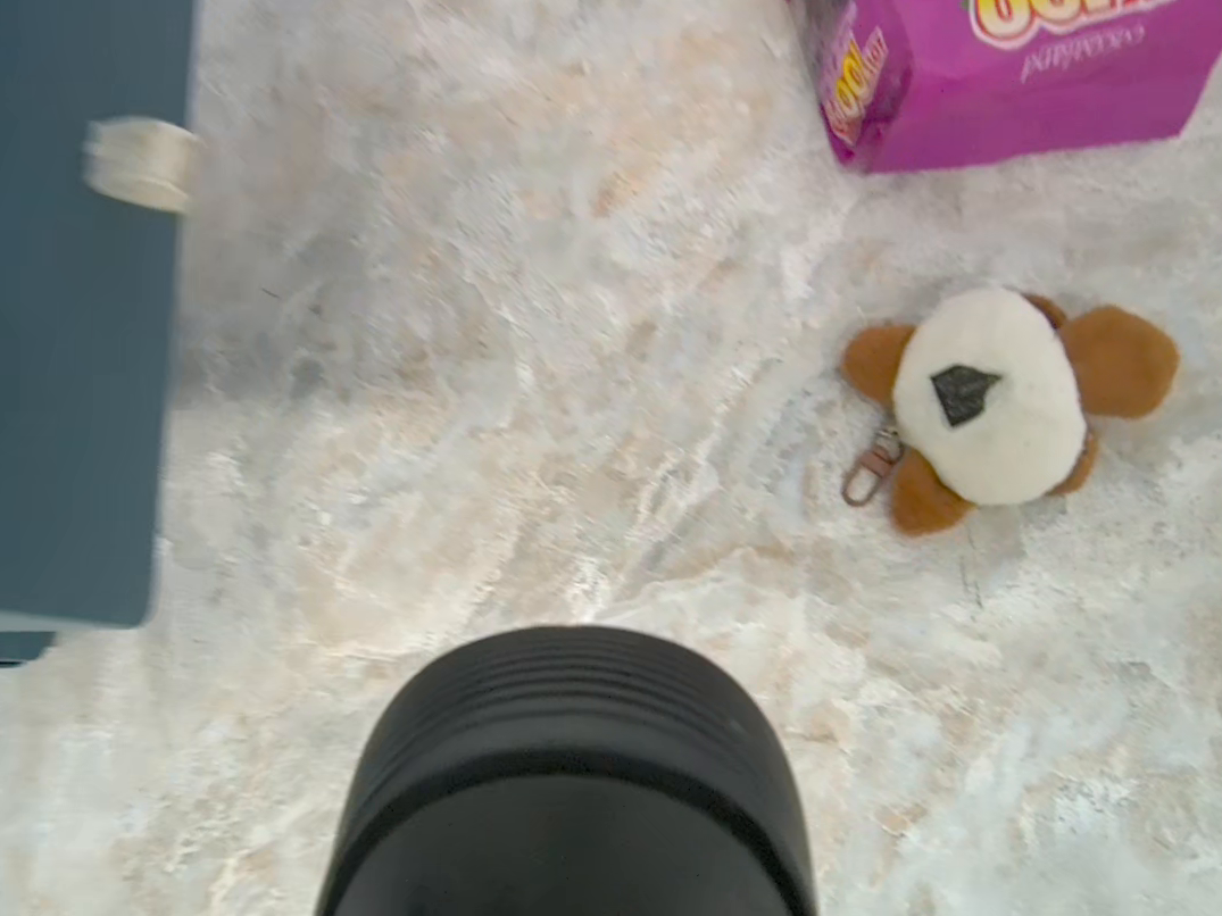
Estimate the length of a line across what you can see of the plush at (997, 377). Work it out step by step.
Actual size ≈ 7.5 cm
Edges: (973, 292), (1033, 499)
Size in pixels = √((1033 - 973)² + (499 - 292)²) = 216 px
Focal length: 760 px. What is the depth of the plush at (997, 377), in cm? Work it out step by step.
Distance from the camera = focal length × actual size / size in pixels = 760 × 7.5 / 216 = 26.4 cm
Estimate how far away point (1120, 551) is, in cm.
29.4
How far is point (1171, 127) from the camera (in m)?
0.311
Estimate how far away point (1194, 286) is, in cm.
30.9
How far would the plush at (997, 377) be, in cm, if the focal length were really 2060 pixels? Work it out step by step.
Distance from the camera = focal length × actual size / size in pixels = 2060 × 7.5 / 216 = 71.5 cm
